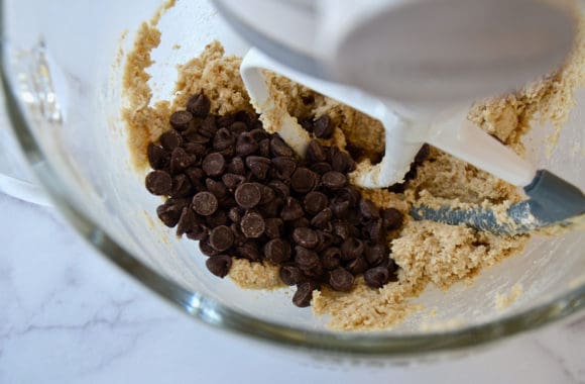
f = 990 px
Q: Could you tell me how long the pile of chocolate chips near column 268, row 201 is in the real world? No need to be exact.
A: 123 mm
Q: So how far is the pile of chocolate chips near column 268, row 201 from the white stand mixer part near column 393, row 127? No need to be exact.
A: 89 mm
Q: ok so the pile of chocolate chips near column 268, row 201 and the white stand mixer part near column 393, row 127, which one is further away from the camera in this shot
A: the pile of chocolate chips
